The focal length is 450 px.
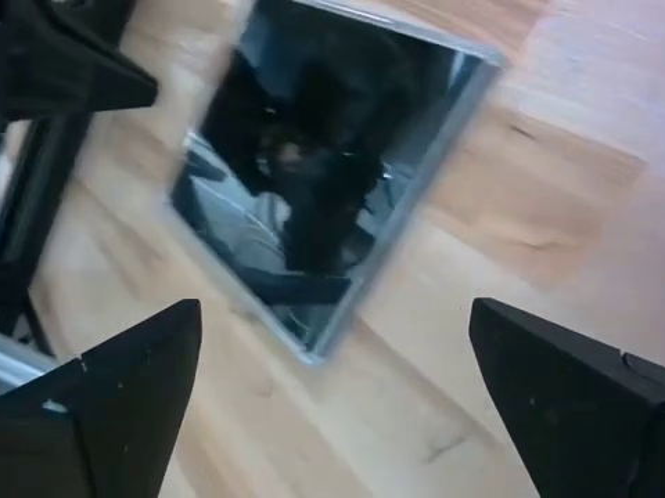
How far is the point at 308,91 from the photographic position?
19.7cm

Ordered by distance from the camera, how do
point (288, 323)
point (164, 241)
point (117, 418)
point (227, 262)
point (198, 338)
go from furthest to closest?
point (164, 241)
point (227, 262)
point (288, 323)
point (198, 338)
point (117, 418)

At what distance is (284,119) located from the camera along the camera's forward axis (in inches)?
8.03

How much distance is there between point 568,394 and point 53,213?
1.261ft

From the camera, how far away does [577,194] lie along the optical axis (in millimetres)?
131

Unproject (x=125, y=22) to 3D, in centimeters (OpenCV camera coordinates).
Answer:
(-14.9, -16.3, 31.1)

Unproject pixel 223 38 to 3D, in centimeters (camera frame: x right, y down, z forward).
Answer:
(-5.9, -11.5, 24.0)

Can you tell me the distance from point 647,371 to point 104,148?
0.333 meters

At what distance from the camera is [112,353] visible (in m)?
0.073

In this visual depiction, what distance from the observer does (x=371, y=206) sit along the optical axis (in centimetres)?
17.1

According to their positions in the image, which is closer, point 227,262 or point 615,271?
point 615,271

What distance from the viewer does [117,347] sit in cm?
7.6

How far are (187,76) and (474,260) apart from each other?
0.200 m

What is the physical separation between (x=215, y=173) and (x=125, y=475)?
0.180 m

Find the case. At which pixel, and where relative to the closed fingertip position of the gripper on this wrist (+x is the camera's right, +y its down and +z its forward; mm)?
(327, 187), offset (-6, -43, 75)

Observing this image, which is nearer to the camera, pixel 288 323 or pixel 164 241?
pixel 288 323

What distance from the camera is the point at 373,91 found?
17.6 cm

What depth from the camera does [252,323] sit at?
0.203 metres
